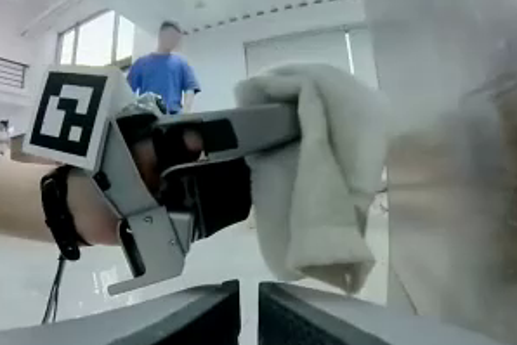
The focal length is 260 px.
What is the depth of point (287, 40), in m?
4.58
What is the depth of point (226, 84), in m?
4.82
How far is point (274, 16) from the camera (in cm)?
445.8
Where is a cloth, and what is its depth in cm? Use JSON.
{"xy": [314, 191], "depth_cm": 15.6}
